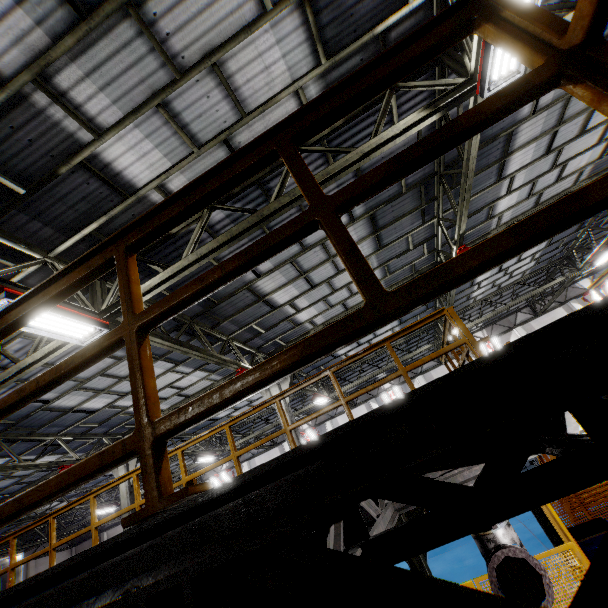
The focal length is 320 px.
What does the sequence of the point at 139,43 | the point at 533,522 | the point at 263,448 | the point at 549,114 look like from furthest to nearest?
the point at 263,448, the point at 533,522, the point at 549,114, the point at 139,43

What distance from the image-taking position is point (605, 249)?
1444 cm

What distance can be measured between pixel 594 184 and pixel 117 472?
56.4ft

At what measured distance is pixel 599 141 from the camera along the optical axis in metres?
9.47

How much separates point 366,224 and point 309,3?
16.5ft

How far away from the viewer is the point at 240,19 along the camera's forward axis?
4049mm

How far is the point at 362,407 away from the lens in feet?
83.9

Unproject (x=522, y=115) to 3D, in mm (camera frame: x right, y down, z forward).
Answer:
(5055, -4368, 7416)

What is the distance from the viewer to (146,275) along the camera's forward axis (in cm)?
704

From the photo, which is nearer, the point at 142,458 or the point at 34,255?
the point at 142,458

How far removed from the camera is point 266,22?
13.5 ft

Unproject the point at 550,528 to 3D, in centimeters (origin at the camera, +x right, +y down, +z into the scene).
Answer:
(493, 449, 647)

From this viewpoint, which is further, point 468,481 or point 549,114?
point 549,114

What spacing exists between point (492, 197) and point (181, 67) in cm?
931

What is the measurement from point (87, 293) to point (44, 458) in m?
11.3

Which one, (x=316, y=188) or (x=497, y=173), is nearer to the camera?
(x=316, y=188)

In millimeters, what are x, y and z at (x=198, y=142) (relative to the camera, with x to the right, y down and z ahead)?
(-1696, -2594, 5108)

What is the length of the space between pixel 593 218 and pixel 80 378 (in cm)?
2092

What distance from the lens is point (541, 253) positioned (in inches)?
624

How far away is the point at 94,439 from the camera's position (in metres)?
13.5

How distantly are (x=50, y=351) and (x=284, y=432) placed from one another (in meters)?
4.79

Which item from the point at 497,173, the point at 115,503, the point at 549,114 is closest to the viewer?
the point at 549,114

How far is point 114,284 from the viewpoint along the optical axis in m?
6.14
